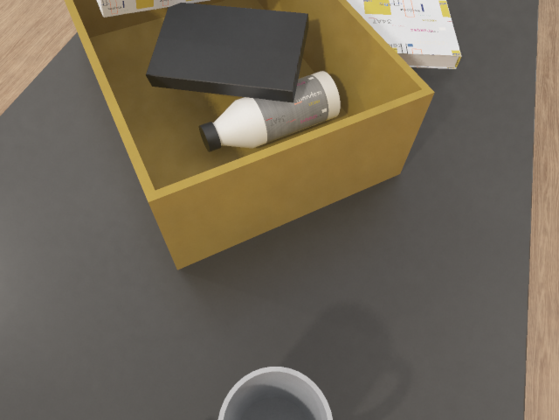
Say whether point (157, 99) sits closer to the lens than the box seen at (230, 51) does.
No

Work out how far the bottle seen at (273, 115) is from the camera's viewpoint. [millimetres]
463 millimetres

If you measured straight from the box seen at (230, 51) to point (435, 59) with a ruler, what would you get? [millimetres]
277 millimetres

Camera-wise, point (213, 51) or point (435, 59), which is closer?
Point (213, 51)

